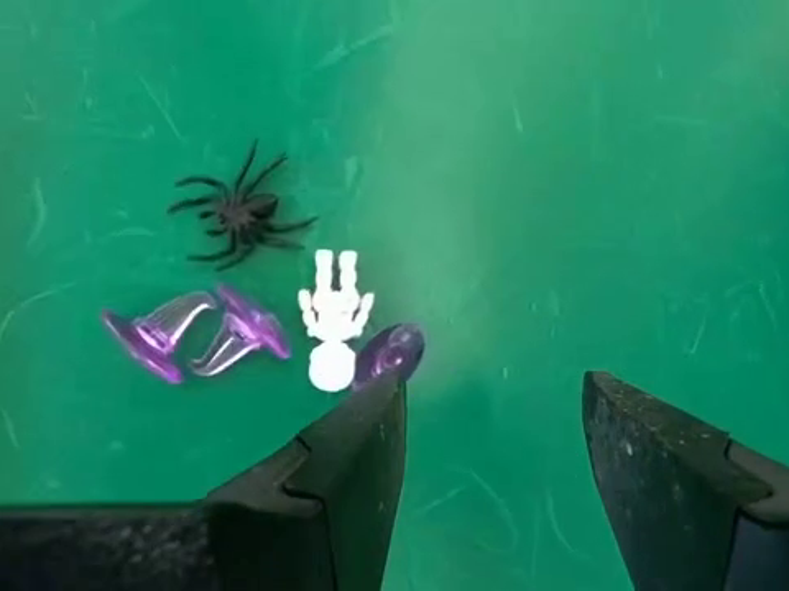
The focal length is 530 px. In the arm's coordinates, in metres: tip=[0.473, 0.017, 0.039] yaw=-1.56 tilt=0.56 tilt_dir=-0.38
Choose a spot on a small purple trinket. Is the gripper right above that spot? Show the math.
Small purple trinket: at (390, 353)
Going straight down, the gripper lands at: (453, 393)
Offset right in the image ≈ -0.018 m
Offset up in the image ≈ 0.011 m
Image right, in the arm's axes = (cos(yaw), sin(yaw)) = (cos(-1.56), sin(-1.56)) = (0.011, -1.000)
Image up, in the arm's axes = (-sin(yaw), cos(yaw)) = (1.000, 0.011)
Move = offset right * image right + offset up * image up = -0.018 * (0.011, -1.000) + 0.011 * (1.000, 0.011) = (0.011, 0.018) m
Goal = tip + move = (0.473, 0.017) + (0.011, 0.018) = (0.484, 0.035) m
Distance to move = sqrt(0.011^2 + 0.018^2) = 0.021 m
Lined up (within 0.02 m)? 0.021 >= 0.02, so no
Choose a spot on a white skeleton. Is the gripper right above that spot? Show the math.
White skeleton: at (336, 311)
Going straight down, the gripper lands at: (453, 393)
Offset right in the image ≈ -0.032 m
Offset up in the image ≈ 0.021 m
Image right, in the arm's axes = (cos(yaw), sin(yaw)) = (cos(-1.56), sin(-1.56)) = (0.011, -1.000)
Image up, in the arm's axes = (-sin(yaw), cos(yaw)) = (1.000, 0.011)
Move = offset right * image right + offset up * image up = -0.032 * (0.011, -1.000) + 0.021 * (1.000, 0.011) = (0.021, 0.032) m
Goal = tip + move = (0.473, 0.017) + (0.021, 0.032) = (0.494, 0.049) m
Distance to move = sqrt(0.021^2 + 0.032^2) = 0.038 m
Lined up (within 0.02 m)? 0.038 >= 0.02, so no
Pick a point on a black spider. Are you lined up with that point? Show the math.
Black spider: at (240, 207)
Going straight down, the gripper lands at: (453, 393)
Offset right in the image ≈ -0.057 m
Offset up in the image ≈ 0.048 m
Image right, in the arm's axes = (cos(yaw), sin(yaw)) = (cos(-1.56), sin(-1.56)) = (0.011, -1.000)
Image up, in the arm's axes = (-sin(yaw), cos(yaw)) = (1.000, 0.011)
Move = offset right * image right + offset up * image up = -0.057 * (0.011, -1.000) + 0.048 * (1.000, 0.011) = (0.047, 0.058) m
Goal = tip + move = (0.473, 0.017) + (0.047, 0.058) = (0.520, 0.075) m
Distance to move = sqrt(0.047^2 + 0.058^2) = 0.075 m
Lined up (within 0.02 m)? 0.075 >= 0.02, so no
